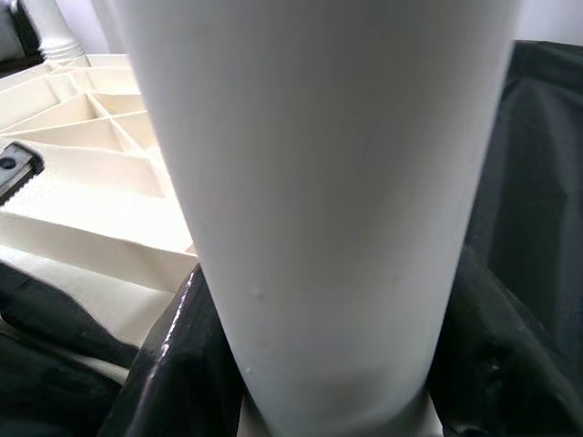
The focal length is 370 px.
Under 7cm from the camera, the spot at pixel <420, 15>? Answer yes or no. Yes
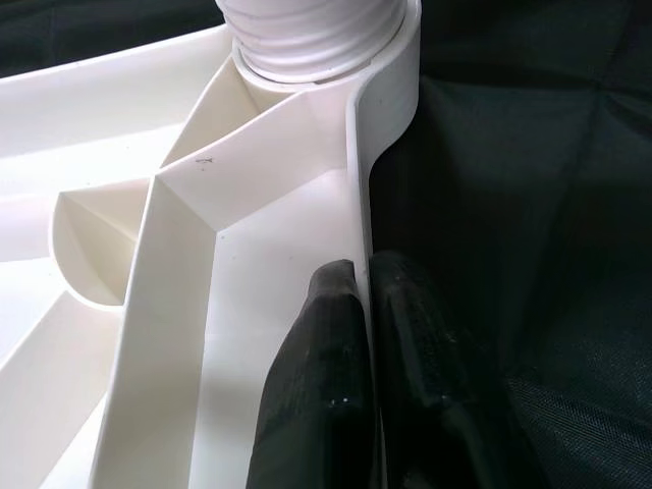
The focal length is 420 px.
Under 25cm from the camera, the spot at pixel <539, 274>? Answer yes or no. Yes
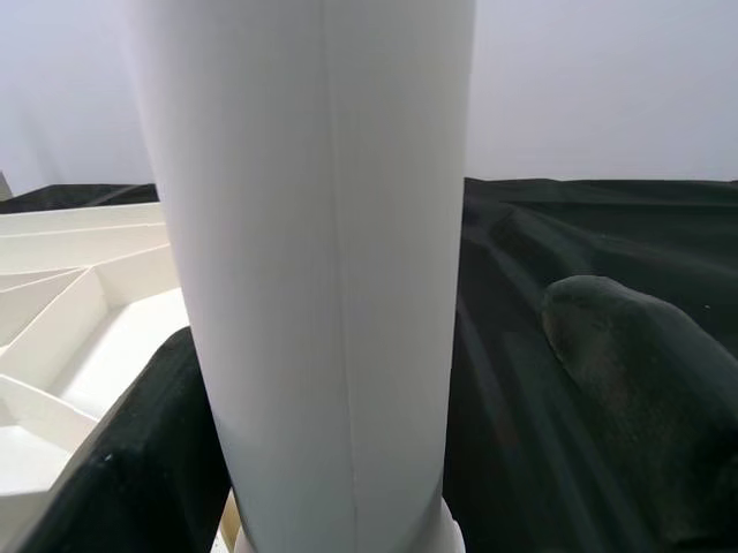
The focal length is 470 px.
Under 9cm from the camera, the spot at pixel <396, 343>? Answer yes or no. Yes
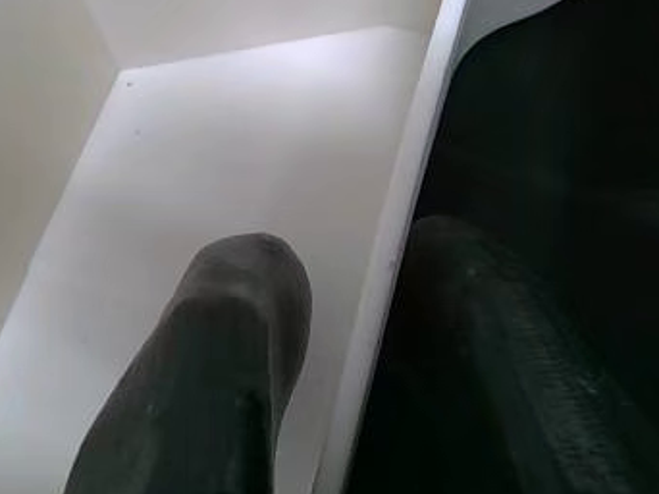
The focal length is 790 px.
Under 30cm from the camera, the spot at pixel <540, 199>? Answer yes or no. Yes
